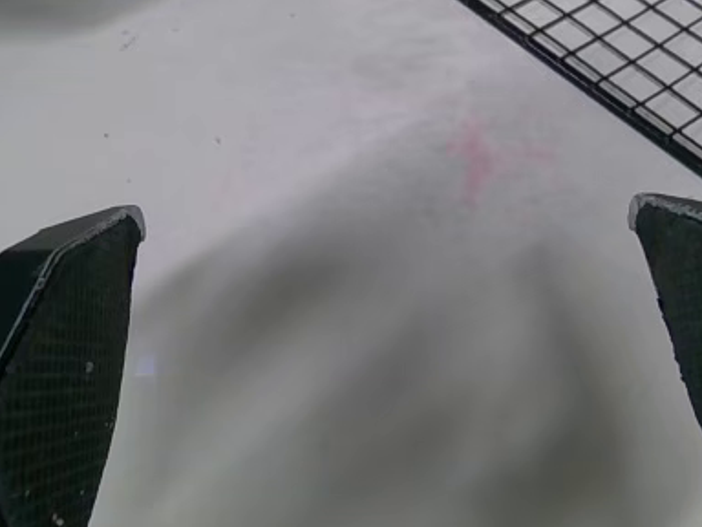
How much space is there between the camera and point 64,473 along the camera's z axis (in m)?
0.074

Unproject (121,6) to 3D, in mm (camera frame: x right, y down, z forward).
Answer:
(-71, -79, 213)

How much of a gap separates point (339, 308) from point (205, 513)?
0.049 metres

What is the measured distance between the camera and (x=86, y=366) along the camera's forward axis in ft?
0.263

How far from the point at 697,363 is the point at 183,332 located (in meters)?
0.099

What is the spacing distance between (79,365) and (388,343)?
8.4cm

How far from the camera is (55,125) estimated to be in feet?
0.609

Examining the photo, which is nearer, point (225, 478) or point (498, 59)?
point (225, 478)

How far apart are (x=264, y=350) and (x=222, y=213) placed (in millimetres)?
38

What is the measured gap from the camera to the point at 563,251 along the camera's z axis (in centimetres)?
16.7

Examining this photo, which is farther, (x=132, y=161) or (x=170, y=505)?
(x=132, y=161)

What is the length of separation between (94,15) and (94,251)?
154 mm

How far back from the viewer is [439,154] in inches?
7.21

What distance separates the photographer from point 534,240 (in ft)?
0.554

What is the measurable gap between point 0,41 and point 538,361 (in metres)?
0.173

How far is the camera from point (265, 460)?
13.8 centimetres

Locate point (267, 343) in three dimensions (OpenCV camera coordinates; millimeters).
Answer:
(-17, 16, 151)

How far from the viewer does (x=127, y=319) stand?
96mm

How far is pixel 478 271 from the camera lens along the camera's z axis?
16.4 centimetres

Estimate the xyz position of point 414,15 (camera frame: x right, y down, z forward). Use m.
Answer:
(0.019, -0.076, 0.214)

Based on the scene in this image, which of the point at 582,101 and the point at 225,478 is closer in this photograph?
the point at 225,478
